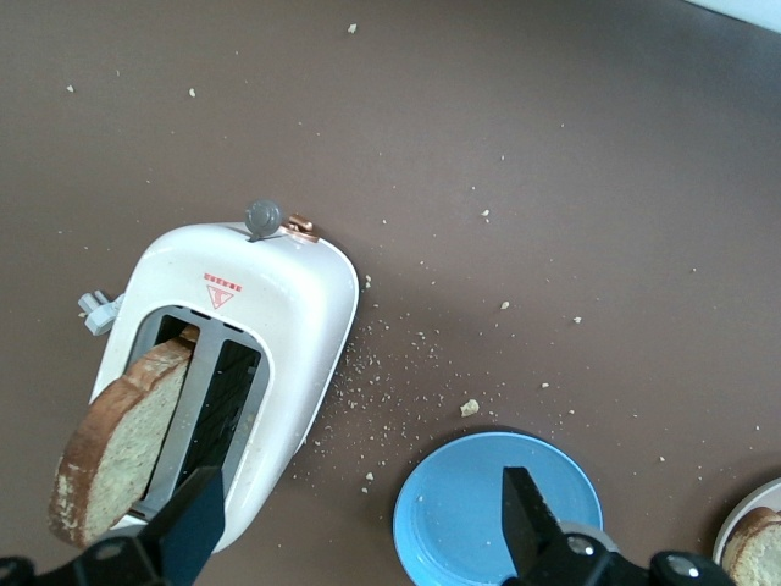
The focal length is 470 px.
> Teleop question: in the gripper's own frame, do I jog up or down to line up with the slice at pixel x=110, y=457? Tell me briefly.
It's down in the gripper's frame.
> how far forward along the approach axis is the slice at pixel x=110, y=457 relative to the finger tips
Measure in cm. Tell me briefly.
Approx. 7.8 cm.
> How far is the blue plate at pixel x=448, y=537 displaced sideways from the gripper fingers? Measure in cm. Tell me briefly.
Should be 6.4 cm to the right.
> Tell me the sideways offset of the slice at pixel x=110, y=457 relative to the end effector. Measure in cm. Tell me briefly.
It comes to 13.8 cm to the left.
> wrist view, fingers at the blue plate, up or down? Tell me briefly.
Down, in its own frame.
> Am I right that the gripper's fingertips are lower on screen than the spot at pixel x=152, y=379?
Yes.
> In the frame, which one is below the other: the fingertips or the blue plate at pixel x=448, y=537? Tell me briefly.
The blue plate at pixel x=448, y=537 appears below the fingertips in the frame.
